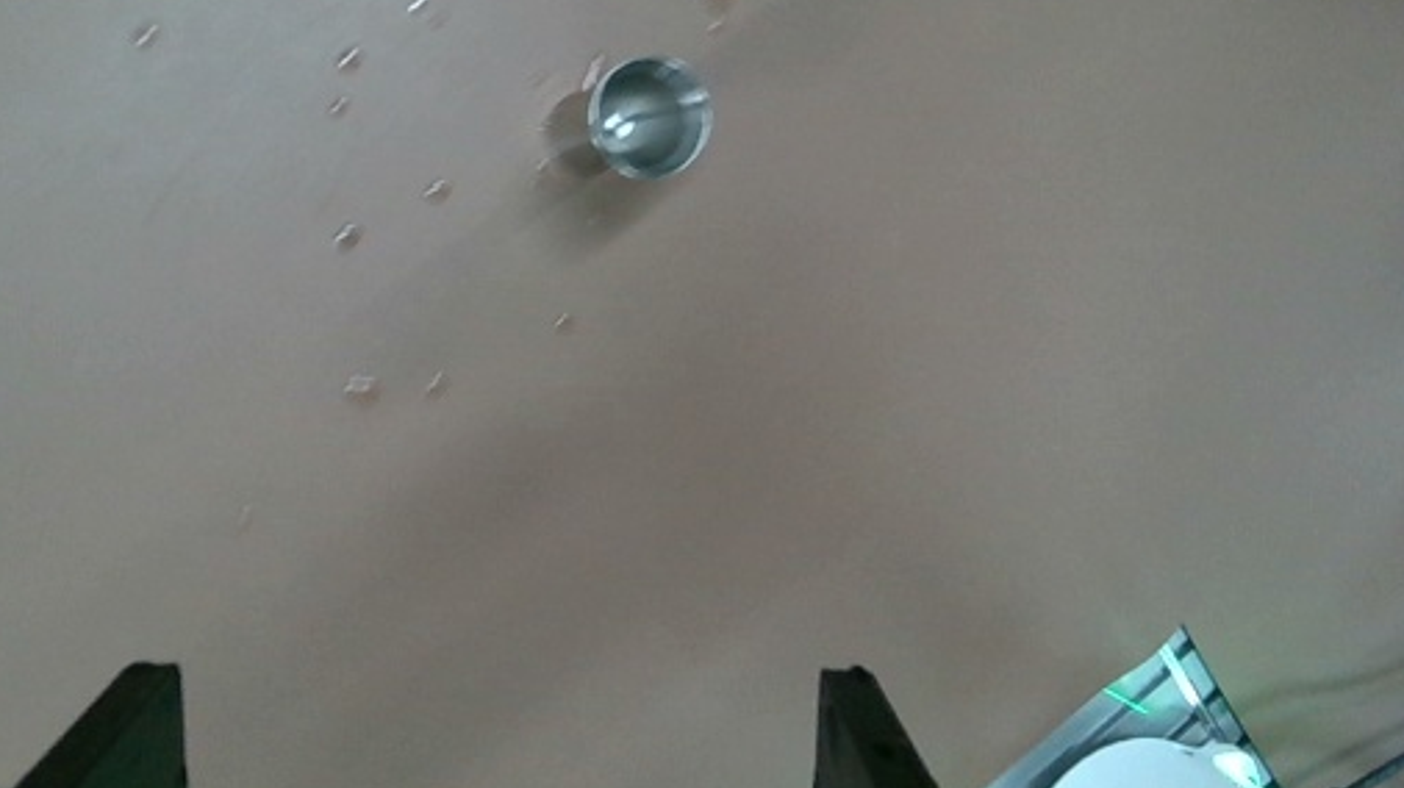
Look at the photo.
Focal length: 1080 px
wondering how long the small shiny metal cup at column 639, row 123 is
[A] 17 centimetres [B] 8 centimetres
[B] 8 centimetres
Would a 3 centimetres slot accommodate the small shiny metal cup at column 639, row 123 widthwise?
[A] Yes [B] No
[B] No
